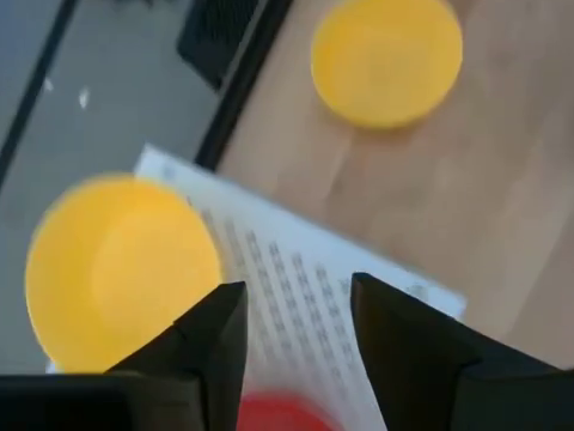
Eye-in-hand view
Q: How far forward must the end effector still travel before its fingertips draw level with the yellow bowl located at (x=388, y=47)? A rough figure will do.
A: 29 cm
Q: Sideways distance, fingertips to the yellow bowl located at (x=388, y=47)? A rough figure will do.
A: Right: 11 cm
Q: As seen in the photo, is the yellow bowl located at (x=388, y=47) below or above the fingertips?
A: Above
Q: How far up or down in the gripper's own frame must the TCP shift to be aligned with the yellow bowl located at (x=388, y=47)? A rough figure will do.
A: Up: 8 cm
